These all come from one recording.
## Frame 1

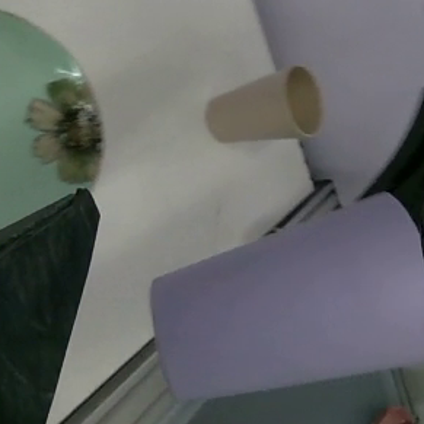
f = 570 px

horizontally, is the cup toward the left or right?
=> right
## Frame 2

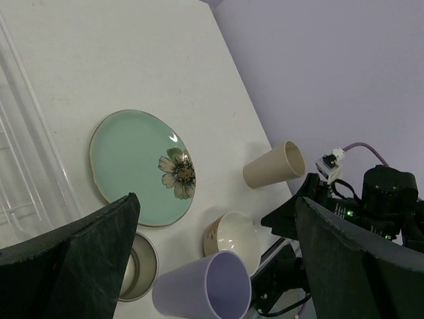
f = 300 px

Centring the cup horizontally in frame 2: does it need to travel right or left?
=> left
